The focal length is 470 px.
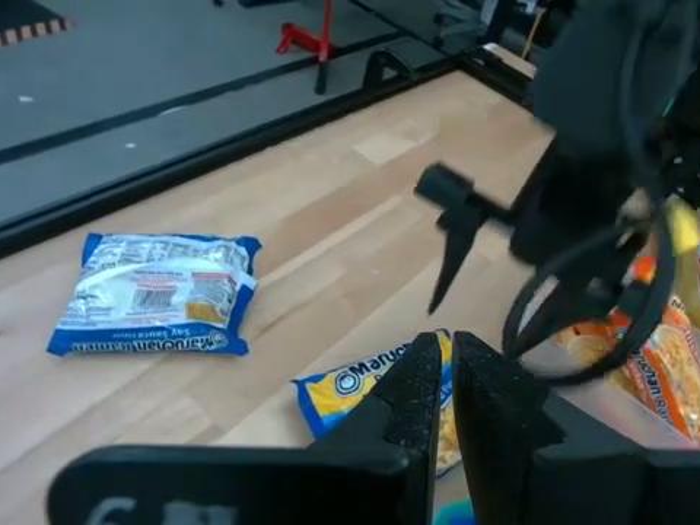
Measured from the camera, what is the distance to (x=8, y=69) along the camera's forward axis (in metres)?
1.788

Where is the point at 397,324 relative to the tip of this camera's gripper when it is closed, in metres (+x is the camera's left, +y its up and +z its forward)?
(-0.022, -0.036, 0.319)

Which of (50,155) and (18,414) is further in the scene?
(50,155)

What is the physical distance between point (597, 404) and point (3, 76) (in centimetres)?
210.6

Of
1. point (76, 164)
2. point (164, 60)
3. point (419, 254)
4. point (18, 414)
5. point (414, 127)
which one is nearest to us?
point (18, 414)

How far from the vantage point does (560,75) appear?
0.203 meters

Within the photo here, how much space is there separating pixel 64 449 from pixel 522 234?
0.314m

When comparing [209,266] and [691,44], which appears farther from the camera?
[209,266]

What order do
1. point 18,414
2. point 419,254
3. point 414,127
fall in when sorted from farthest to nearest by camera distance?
point 414,127
point 419,254
point 18,414

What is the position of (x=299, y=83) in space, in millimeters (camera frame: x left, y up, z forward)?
(219, 795, 2138)

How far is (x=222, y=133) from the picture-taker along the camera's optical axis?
1787 millimetres

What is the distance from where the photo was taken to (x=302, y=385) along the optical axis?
0.345 m

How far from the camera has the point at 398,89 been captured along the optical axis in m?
0.706

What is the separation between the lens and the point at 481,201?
0.947ft

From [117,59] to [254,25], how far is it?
0.730 m

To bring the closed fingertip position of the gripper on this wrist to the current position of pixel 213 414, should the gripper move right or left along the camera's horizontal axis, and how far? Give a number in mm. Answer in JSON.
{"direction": "left", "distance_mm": 118}

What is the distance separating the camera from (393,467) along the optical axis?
3.5 centimetres

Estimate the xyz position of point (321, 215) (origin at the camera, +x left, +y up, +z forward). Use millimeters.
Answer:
(29, 50, 505)

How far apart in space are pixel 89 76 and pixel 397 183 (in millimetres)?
1752

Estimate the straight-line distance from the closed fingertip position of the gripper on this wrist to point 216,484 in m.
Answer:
0.078

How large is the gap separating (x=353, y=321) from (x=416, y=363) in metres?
0.336

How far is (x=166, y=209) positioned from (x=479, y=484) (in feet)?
1.474

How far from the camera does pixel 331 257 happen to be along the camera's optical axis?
0.467 m

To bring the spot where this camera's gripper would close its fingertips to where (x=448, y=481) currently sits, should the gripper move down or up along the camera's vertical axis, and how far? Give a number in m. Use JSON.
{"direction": "down", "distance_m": 0.140}

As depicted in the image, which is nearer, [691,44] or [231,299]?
[691,44]

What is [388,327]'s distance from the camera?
423mm

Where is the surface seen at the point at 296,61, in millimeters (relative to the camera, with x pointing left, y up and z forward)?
(245, 944, 2260)
